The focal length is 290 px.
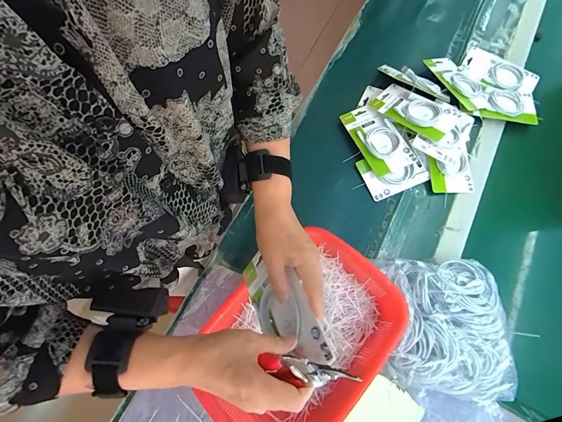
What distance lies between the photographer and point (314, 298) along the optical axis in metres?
0.325

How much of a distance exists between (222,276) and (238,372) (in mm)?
324

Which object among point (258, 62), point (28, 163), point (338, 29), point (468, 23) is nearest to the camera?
point (28, 163)

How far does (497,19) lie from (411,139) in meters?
0.504

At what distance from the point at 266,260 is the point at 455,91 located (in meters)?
0.645

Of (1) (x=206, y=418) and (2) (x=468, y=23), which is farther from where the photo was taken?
(2) (x=468, y=23)

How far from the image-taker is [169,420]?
50.7cm

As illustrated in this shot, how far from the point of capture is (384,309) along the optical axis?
1.746 ft

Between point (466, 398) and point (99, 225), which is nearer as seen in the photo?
point (99, 225)

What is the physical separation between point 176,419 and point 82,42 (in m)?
0.575

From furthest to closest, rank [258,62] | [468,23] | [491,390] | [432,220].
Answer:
[468,23]
[432,220]
[491,390]
[258,62]

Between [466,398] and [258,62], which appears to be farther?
[466,398]

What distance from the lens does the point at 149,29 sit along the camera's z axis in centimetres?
17.5

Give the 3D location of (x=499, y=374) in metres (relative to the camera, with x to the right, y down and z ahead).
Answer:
(0.355, 0.265, 0.477)

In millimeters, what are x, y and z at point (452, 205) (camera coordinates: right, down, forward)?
(376, -12, 644)

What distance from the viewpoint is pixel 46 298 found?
0.262 meters

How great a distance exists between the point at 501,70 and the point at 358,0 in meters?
1.521

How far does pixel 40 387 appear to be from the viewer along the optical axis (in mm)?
244

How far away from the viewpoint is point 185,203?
0.299 m

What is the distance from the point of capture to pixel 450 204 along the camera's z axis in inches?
25.31

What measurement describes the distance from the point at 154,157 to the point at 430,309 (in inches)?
20.38

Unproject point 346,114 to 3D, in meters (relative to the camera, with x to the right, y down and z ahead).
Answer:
(0.155, -0.229, 0.697)

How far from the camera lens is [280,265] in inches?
13.26
